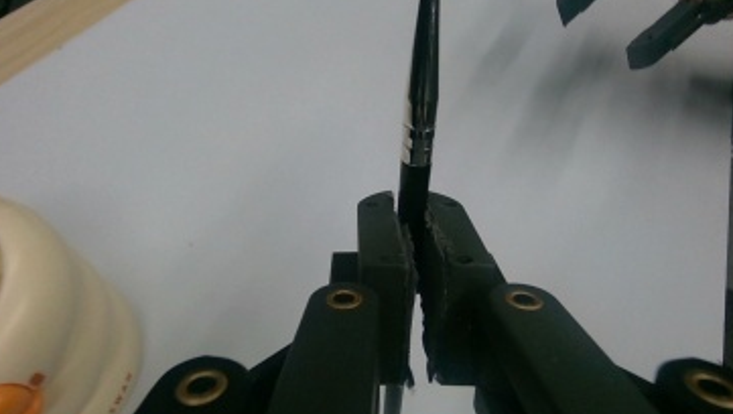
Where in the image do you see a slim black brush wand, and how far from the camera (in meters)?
(419, 110), 0.092 meters

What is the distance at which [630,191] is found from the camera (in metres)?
0.310

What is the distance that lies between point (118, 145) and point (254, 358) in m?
0.175

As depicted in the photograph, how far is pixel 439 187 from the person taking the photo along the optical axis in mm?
298

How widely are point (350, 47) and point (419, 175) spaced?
29.8 centimetres

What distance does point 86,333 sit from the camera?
0.171m

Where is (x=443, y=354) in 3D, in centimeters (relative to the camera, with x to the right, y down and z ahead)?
(1.5, 2.8, 8.3)

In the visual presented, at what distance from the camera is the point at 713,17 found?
243 mm

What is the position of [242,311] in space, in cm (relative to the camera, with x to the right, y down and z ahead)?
(-6.8, 5.7, 24.3)

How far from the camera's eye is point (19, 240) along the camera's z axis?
0.151 meters

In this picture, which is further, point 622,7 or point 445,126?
point 622,7

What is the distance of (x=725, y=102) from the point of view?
369 mm

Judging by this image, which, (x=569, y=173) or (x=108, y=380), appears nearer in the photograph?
(x=108, y=380)

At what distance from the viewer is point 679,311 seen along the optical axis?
26.4 cm

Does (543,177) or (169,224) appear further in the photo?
(543,177)

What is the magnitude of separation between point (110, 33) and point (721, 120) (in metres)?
0.505

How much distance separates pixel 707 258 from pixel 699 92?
0.171 metres

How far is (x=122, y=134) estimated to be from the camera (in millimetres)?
301
